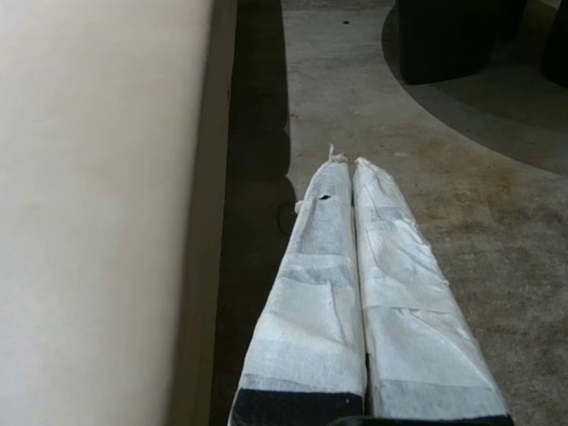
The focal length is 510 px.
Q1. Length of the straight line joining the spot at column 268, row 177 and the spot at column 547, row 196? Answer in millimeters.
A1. Around 562 mm

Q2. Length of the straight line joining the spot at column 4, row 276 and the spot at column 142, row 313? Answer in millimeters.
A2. Around 111 mm

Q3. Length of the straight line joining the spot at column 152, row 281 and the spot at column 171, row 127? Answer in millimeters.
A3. Around 182 mm

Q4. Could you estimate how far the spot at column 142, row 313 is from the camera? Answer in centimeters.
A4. Around 37.1 cm

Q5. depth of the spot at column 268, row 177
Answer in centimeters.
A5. Around 105.7 cm

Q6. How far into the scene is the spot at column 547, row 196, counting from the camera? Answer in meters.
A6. Around 0.985 m

